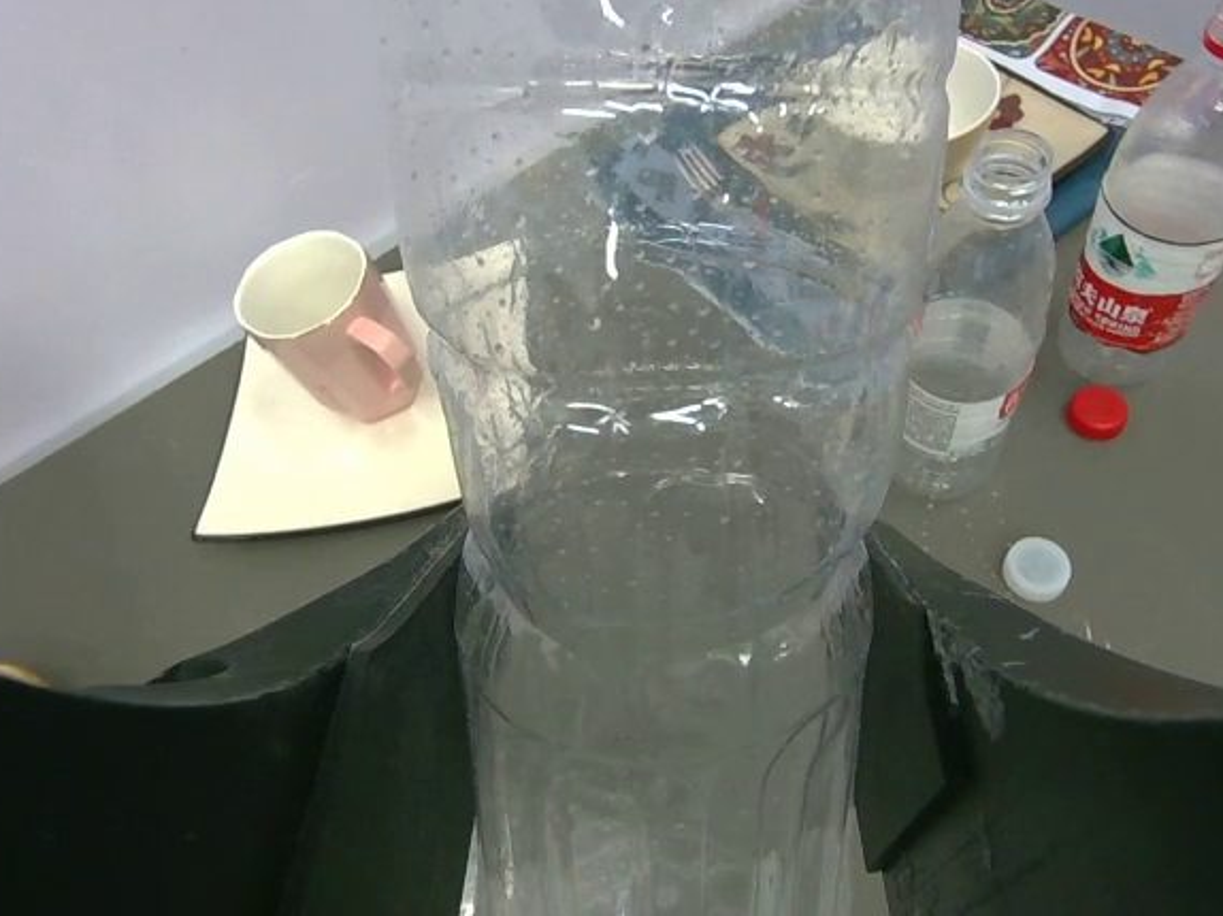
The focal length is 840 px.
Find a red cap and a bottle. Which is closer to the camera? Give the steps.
Red cap: at (1098, 414), depth ≈ 47.3 cm
Bottle: at (1192, 165), depth ≈ 36.9 cm
Compare the depths: 36.9 < 47.3
Answer: bottle
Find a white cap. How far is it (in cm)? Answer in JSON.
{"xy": [1036, 569], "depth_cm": 43.4}
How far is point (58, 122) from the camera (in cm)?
51.8
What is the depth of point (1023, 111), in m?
0.609
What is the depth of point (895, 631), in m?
0.095
